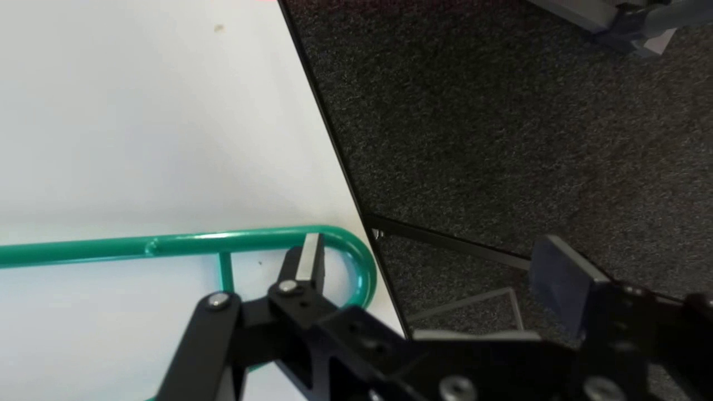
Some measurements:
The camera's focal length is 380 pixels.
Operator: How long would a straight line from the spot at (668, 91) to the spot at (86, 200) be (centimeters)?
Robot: Around 113.4 cm.
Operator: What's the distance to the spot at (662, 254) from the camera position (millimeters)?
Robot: Close to 976 mm.
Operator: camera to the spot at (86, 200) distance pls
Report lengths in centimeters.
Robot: 15.3 cm from the camera.
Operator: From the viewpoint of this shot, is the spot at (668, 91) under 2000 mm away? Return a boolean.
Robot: true
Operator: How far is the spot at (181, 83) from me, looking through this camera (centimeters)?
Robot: It's roughly 14.3 cm from the lens.
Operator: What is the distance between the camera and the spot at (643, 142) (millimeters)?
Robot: Depth: 905 mm.
